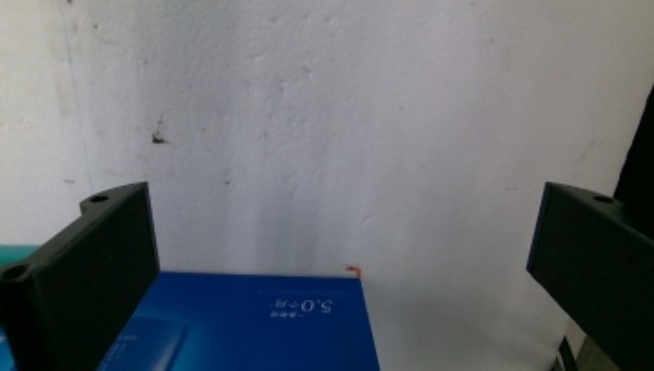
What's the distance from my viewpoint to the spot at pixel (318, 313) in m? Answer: Looks like 0.207 m.
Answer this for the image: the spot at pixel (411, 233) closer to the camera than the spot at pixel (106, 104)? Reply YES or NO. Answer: NO
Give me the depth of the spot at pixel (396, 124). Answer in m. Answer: The depth is 0.210 m.
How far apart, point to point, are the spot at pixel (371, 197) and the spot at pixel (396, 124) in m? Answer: I get 0.043 m.
